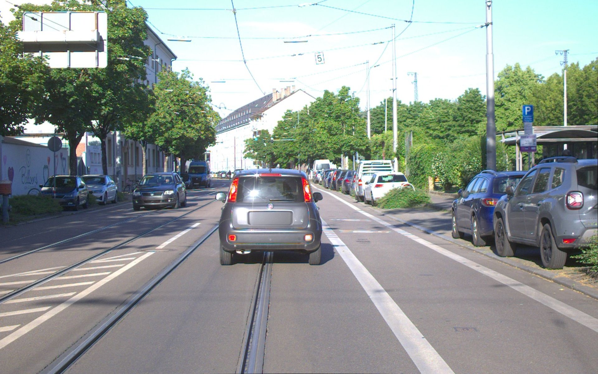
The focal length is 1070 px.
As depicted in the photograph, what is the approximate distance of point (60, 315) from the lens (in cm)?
1119

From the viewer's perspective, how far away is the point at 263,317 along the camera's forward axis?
1126 cm

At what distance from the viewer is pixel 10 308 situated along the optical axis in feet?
39.1

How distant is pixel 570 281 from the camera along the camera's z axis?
14.3 metres

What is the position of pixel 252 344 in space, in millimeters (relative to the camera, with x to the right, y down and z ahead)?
(-386, 1401, 9313)

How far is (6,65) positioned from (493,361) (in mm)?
30044

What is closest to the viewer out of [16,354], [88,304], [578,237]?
[16,354]

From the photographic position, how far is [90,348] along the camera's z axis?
9273mm

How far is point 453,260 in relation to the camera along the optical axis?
18106 millimetres

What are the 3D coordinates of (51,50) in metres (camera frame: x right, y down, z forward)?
(-8.88, -4.78, 38.65)

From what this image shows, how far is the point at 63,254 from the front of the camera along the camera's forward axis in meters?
19.6

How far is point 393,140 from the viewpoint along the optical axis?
256 feet

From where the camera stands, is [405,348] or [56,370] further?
[405,348]

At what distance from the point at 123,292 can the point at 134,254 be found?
6.01 meters

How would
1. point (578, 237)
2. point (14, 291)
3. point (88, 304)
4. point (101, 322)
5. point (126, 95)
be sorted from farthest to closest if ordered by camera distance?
1. point (126, 95)
2. point (578, 237)
3. point (14, 291)
4. point (88, 304)
5. point (101, 322)

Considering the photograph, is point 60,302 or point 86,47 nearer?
point 60,302

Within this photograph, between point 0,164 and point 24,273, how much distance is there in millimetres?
23341

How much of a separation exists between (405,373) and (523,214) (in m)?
9.81

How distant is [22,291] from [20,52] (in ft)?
72.9

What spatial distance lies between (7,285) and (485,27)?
26356 mm

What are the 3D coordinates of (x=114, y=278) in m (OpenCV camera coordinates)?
(-2.54, 1.32, 14.90)

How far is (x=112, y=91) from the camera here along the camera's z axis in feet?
162
